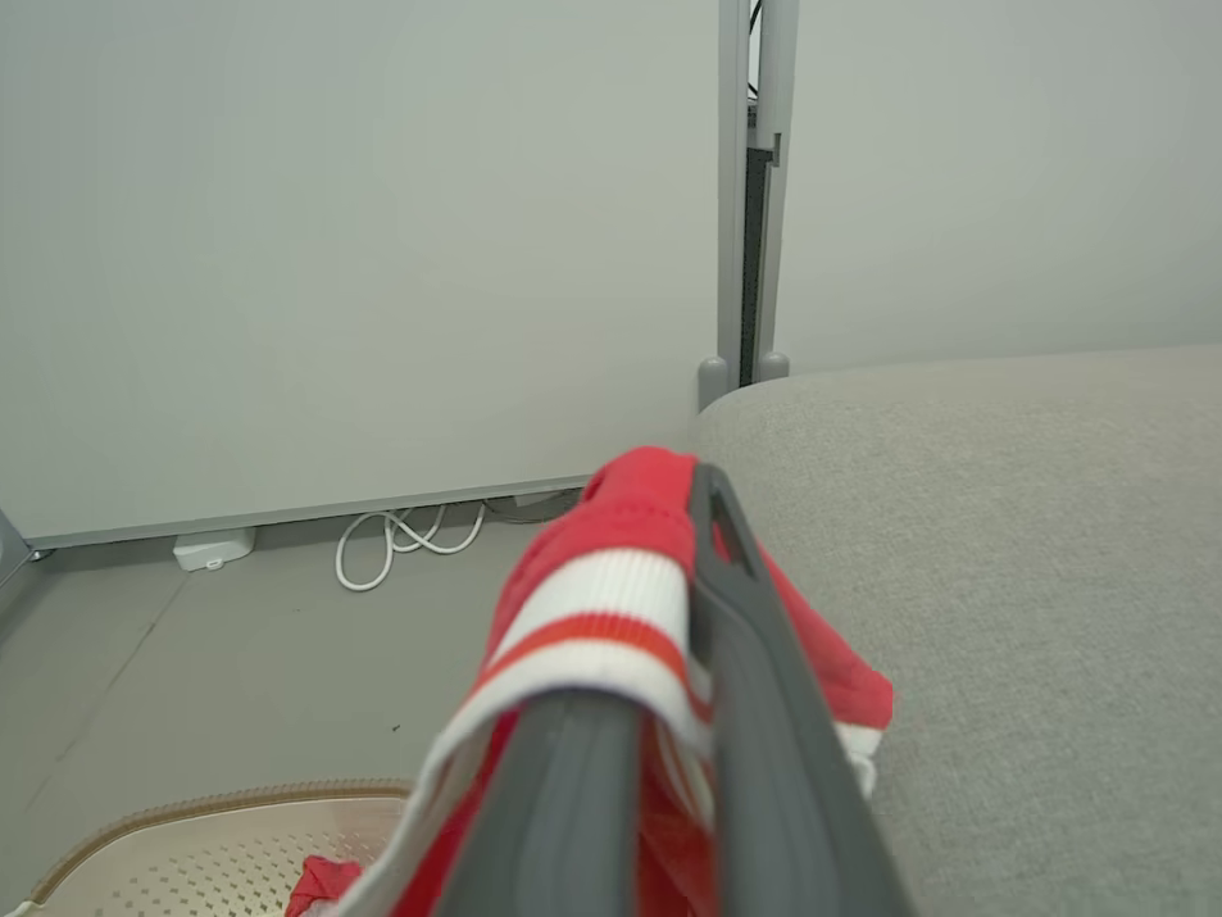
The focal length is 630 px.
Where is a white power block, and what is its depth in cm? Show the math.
Pixel: (205, 549)
Edge pixels: (175, 554), (252, 546)
Size in the image = sqrt((252 - 175)^2 + (554 - 546)^2) = 77 px
Physical size: about 9.9 cm
Distance from the camera = focal length * physical size / size in the image = 630 * 9.9 / 77 = 81.0 cm
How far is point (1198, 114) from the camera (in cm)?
69.4
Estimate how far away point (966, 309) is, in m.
0.806
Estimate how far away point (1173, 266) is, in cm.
80.7
